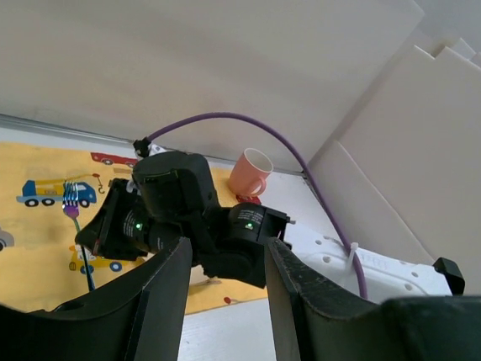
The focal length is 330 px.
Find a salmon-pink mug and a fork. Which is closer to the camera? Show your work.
Salmon-pink mug: at (254, 166), depth ≈ 75.2 cm
Fork: at (71, 195), depth ≈ 55.8 cm
Comparison: 55.8 < 75.2
Closer: fork
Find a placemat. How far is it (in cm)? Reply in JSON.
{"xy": [39, 268], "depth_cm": 45.3}
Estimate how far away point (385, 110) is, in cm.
93.3
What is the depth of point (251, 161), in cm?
80.8
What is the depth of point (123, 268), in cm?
52.0
